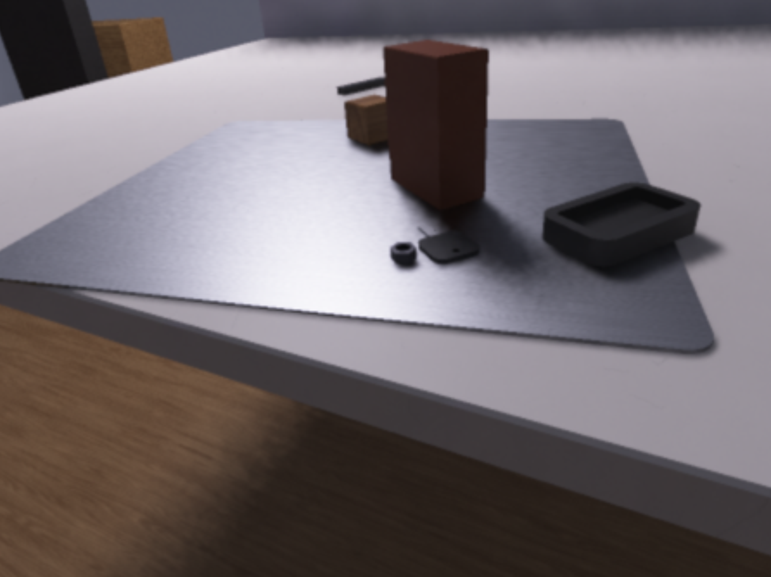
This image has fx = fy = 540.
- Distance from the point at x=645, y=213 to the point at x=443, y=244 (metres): 0.11
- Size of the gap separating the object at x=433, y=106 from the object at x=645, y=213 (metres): 0.06
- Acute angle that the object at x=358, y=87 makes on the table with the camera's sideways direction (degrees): 38
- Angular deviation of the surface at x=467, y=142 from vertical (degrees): 0
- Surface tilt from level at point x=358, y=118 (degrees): 90
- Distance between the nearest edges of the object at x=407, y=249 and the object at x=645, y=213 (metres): 0.07
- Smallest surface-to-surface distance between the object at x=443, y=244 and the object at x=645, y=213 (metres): 0.04
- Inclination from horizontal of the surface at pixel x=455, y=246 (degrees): 1
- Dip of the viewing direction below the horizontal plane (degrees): 32
